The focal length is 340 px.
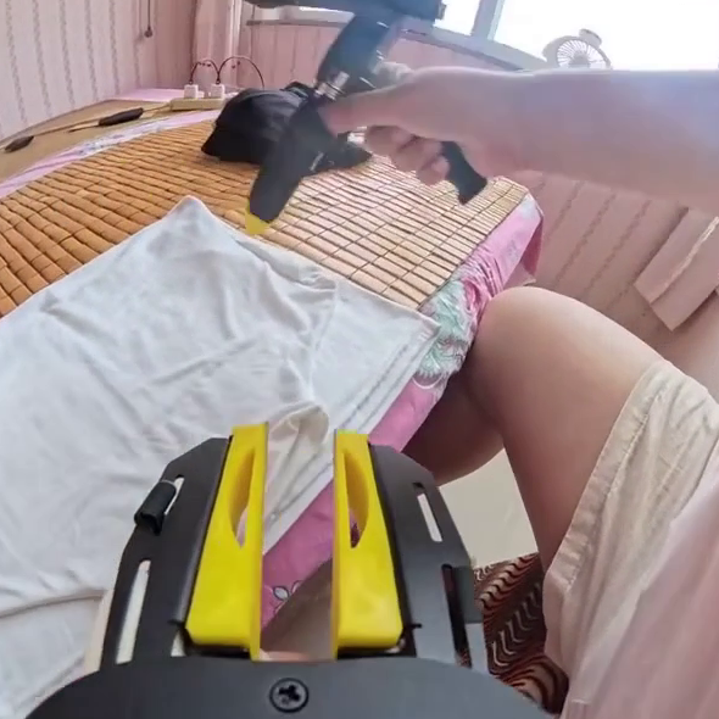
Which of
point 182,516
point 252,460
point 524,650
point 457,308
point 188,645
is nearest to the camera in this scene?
point 188,645

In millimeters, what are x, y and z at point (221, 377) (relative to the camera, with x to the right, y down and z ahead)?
(-123, 13, 292)

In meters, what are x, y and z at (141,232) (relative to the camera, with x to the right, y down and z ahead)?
(-0.300, -0.198, 0.421)

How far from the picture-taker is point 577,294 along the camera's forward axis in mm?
1578

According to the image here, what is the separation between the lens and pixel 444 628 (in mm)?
55

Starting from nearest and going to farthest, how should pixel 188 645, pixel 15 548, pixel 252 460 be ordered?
pixel 188 645 < pixel 252 460 < pixel 15 548

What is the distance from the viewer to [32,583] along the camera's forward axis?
127 mm

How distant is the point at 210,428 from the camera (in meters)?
0.25

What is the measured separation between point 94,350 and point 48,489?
150 millimetres

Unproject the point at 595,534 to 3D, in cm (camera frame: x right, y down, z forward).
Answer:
(19.3, 12.4, 21.7)

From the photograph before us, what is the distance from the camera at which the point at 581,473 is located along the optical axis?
27.4 centimetres

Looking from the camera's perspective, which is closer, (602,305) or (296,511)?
(296,511)

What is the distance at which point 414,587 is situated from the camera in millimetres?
63

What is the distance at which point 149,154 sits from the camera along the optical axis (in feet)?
2.14

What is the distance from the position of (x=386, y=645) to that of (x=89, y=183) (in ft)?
2.77

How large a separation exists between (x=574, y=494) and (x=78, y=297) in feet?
1.85

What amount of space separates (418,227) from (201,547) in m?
0.59

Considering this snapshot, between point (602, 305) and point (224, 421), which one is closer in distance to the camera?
point (224, 421)

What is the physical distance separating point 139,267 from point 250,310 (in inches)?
6.55

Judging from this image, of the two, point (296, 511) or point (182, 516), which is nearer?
point (182, 516)

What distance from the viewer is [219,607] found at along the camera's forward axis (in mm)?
53

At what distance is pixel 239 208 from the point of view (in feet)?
1.65

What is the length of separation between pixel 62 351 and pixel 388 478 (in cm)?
35.6
